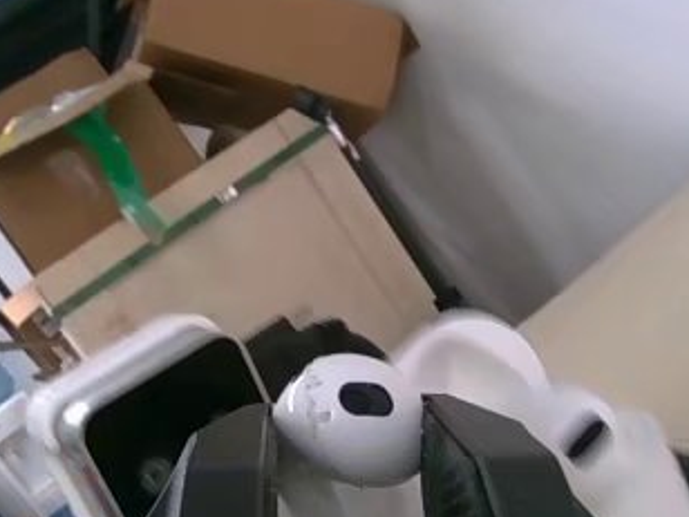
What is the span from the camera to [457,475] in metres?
0.081

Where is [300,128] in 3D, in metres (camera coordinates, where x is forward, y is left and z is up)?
(0.939, 0.046, 0.133)

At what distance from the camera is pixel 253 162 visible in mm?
928

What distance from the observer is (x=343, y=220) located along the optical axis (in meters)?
0.953

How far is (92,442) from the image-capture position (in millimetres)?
169

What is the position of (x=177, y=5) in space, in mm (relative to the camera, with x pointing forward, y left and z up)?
(917, 169, 253)

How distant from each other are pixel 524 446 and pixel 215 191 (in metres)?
0.853

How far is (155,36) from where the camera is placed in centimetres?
90.6

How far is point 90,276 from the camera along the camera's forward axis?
894 mm

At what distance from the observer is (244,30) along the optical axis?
93.1 centimetres

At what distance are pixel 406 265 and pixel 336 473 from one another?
2.863 feet

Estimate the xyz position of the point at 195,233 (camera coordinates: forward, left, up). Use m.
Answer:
(0.919, 0.154, 0.024)

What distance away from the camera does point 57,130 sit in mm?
921

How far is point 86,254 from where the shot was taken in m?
0.894
